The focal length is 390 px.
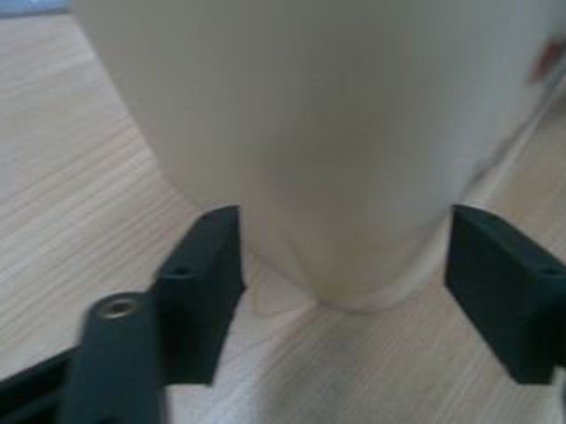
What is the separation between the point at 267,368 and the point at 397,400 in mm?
43

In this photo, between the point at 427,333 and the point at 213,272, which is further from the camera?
the point at 427,333

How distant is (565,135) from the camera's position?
17.7 centimetres

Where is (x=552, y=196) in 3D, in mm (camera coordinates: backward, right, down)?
(-157, 115, -6)

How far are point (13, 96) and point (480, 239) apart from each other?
277 mm

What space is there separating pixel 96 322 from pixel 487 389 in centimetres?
11.5

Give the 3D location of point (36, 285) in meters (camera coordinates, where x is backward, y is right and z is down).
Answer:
(-0.159, -0.098, 0.029)

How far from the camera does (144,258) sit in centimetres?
16.2

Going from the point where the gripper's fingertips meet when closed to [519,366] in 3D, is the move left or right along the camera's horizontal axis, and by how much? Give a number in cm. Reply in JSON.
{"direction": "right", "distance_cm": 2.8}

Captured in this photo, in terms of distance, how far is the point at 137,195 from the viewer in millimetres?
184

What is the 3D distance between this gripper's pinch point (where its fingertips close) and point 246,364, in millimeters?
56

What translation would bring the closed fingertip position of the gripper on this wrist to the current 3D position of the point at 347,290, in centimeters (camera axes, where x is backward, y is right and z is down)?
(-2.1, 0.6, 2.0)

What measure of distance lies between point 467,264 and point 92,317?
7.8 cm

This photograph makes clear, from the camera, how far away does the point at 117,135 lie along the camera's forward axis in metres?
0.212

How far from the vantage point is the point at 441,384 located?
0.119 m

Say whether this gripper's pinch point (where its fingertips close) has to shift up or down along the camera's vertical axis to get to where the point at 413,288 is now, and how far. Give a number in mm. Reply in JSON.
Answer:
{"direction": "down", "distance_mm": 21}

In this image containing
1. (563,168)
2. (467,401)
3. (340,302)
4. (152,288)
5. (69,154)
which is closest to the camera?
(152,288)

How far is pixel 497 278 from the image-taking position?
0.075m

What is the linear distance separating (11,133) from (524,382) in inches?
10.27

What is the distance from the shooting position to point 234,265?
9.2 cm

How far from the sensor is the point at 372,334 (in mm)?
131

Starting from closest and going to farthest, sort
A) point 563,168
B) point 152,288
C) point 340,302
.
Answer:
point 152,288, point 340,302, point 563,168

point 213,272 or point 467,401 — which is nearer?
point 213,272

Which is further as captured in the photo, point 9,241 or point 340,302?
point 9,241

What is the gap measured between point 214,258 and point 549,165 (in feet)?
0.539

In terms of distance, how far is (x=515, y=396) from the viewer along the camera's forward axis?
114mm

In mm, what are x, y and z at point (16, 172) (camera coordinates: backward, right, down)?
(-202, -135, -20)
